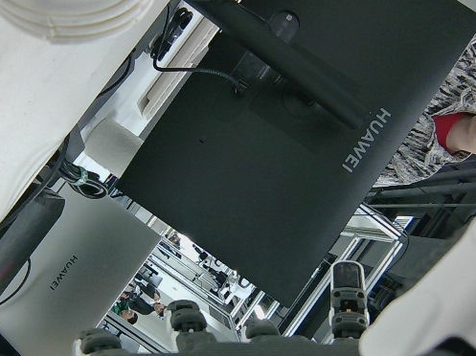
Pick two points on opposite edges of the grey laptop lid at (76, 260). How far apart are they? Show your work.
Actual size ≈ 31.7 cm
Endpoints: (13, 347), (118, 205)
Size in the image = √((118 − 13)² + (347 − 205)²) = 177 px
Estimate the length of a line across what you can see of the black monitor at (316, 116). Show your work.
Actual size ≈ 30.8 cm
Endpoints: (211, 46), (386, 163)
Size in the image = √((386 − 211)² + (163 − 46)²) = 211 px
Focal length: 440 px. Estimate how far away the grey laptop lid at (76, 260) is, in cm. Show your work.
Distance from the camera = focal length × actual size ÷ size in the image = 440 × 31.7 ÷ 177 = 78.8 cm
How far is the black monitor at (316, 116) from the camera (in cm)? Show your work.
Distance from the camera = focal length × actual size ÷ size in the image = 440 × 30.8 ÷ 211 = 64.2 cm
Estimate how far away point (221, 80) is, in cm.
65.2
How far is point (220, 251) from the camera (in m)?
0.647
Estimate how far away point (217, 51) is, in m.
0.653
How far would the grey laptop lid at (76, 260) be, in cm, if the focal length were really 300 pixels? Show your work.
Distance from the camera = focal length × actual size ÷ size in the image = 300 × 31.7 ÷ 177 = 53.7 cm
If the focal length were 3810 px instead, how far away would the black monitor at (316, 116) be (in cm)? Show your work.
Distance from the camera = focal length × actual size ÷ size in the image = 3810 × 30.8 ÷ 211 = 556.2 cm
